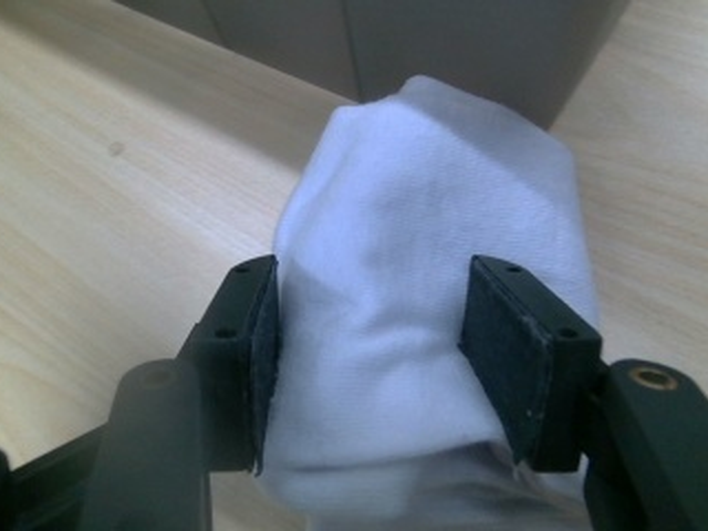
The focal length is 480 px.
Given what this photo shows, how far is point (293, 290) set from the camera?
93 millimetres

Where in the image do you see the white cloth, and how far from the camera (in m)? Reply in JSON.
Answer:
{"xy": [428, 321], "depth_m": 0.091}

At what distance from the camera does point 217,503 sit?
11.9cm

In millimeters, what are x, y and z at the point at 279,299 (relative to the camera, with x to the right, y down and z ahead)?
(-15, 7, 97)

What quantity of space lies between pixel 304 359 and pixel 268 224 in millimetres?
70

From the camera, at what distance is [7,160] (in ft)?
0.560

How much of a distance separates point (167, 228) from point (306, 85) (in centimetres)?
6.8

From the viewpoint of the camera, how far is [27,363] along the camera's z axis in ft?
0.455

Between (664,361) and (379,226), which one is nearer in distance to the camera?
(379,226)

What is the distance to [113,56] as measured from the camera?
185 millimetres

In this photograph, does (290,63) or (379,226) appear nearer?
(379,226)

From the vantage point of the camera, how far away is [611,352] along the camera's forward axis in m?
0.123

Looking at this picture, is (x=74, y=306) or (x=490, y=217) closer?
(x=490, y=217)

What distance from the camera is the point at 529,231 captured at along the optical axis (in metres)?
0.095

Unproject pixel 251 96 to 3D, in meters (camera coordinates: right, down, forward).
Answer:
(-0.037, -0.060, 0.168)

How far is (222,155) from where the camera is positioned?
6.29 inches

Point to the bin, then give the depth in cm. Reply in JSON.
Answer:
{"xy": [394, 36], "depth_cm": 12.0}

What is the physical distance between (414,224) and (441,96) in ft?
0.110

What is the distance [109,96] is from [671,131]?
7.50 inches
